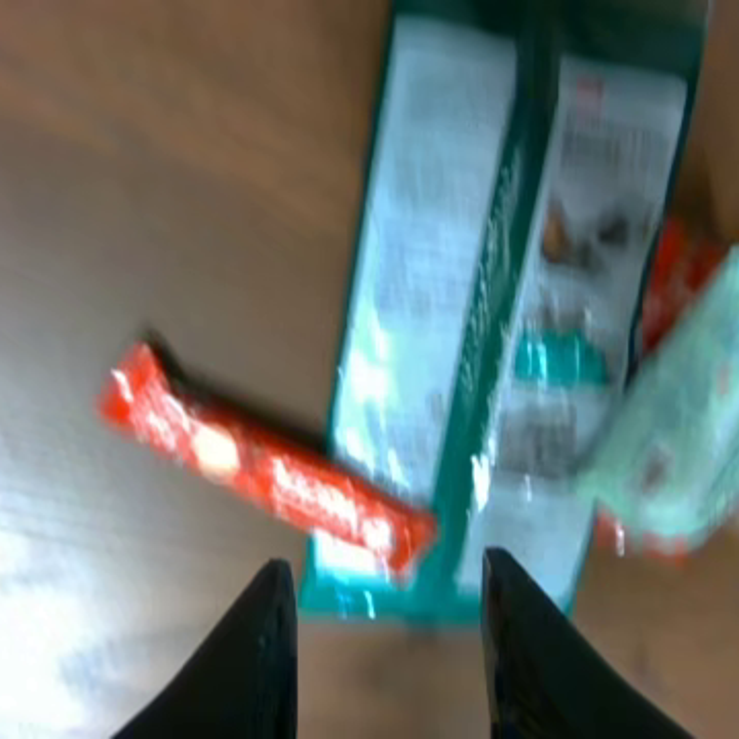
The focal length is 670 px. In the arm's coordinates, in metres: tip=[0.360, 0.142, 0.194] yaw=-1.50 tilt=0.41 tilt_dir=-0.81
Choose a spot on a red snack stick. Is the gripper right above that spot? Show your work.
Red snack stick: pixel (208, 434)
Going straight down, the gripper lands at: (225, 369)
Gap right in the image ≈ -0.008 m
Gap up in the image ≈ -0.027 m
Image right, in the arm's axes = (cos(yaw), sin(yaw)) = (cos(-1.50), sin(-1.50)) = (0.071, -0.997)
Image up, in the arm's axes = (-sin(yaw), cos(yaw)) = (0.997, 0.071)
Move = gap right × image right + gap up × image up = -0.008 × (0.071, -0.997) + (-0.027) × (0.997, 0.071) = (-0.027, 0.006) m
Goal = tip + move = (0.360, 0.142) + (-0.027, 0.006) = (0.333, 0.148) m
Length of the move = √((-0.027)² + 0.006²) = 0.028 m
Lined up (within 0.02 m)? 0.028 ≥ 0.02, so no
